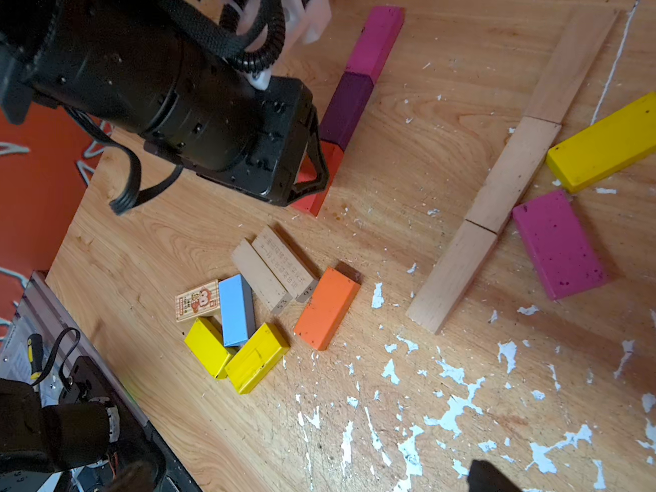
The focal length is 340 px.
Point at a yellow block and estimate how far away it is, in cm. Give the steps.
Pixel: (615, 143)
Edges: (602, 119), (628, 166)
Span in the image = sqrt((628 - 602)^2 + (166 - 119)^2) = 54 px
Physical span: about 3.2 cm
Distance from the camera = focal length * physical span / span in the image = 340 * 3.2 / 54 = 20.1 cm
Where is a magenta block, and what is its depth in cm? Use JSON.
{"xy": [559, 245], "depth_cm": 20.9}
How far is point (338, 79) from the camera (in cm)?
32.5
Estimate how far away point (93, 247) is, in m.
0.473
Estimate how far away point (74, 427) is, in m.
0.332
